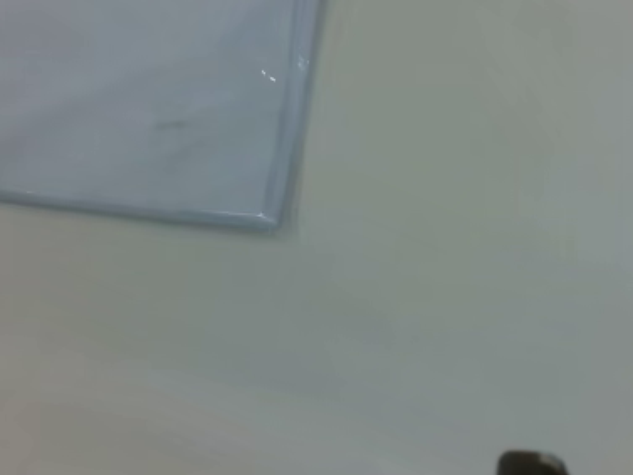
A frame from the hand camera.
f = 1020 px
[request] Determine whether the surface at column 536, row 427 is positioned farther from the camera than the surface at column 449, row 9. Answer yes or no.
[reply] No.
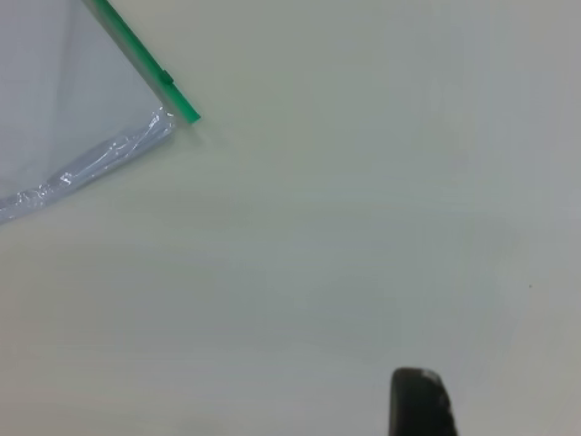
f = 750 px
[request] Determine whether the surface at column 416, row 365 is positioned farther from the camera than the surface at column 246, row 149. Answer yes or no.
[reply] No.
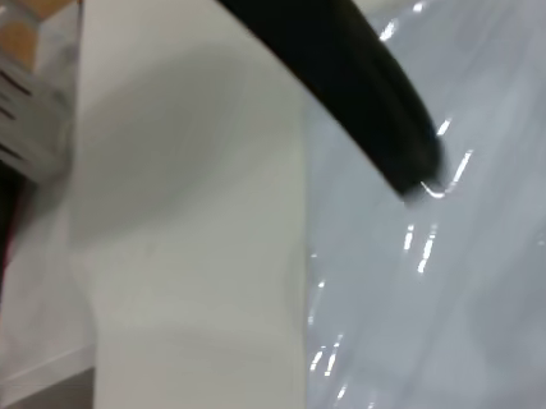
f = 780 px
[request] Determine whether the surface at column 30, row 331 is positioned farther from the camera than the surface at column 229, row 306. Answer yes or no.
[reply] Yes.
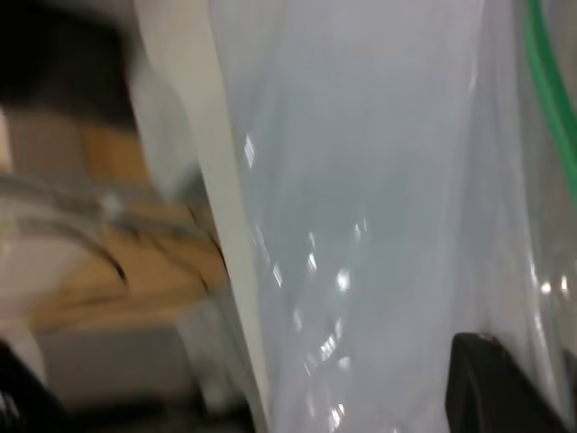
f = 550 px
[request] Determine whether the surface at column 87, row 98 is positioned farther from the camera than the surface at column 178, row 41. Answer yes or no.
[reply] Yes.
